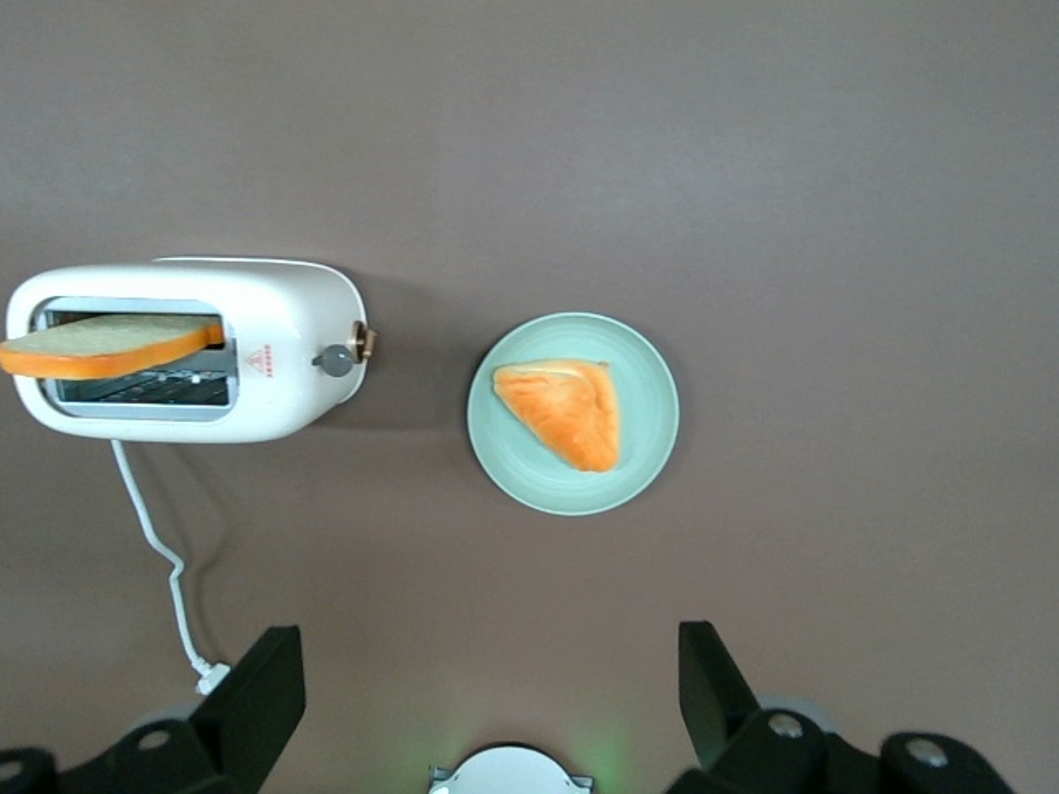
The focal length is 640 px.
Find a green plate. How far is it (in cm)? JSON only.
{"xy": [520, 463], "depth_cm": 63.0}
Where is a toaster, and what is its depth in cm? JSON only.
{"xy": [292, 354], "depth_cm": 45.6}
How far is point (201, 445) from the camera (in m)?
0.642
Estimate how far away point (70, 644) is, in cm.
69.7
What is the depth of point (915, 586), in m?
0.663
